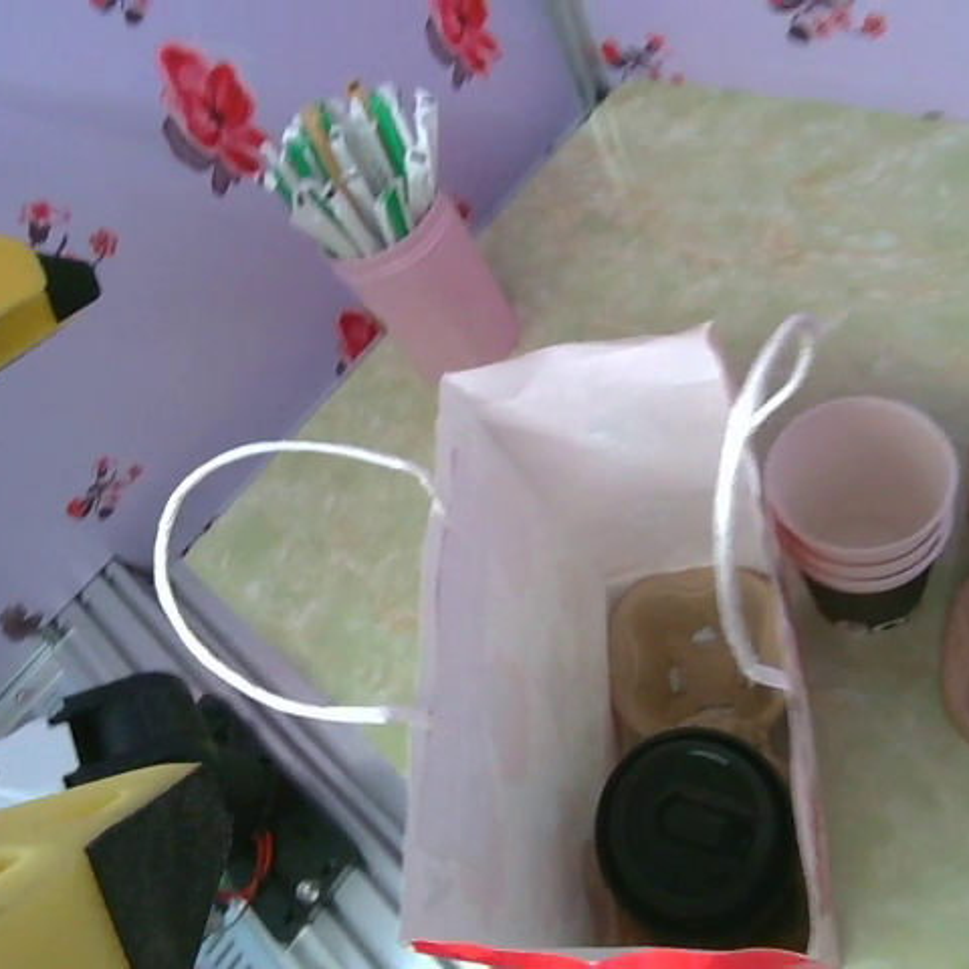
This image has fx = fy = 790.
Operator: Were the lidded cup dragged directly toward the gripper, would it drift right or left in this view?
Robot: left
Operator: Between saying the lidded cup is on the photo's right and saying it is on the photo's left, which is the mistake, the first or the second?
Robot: the second
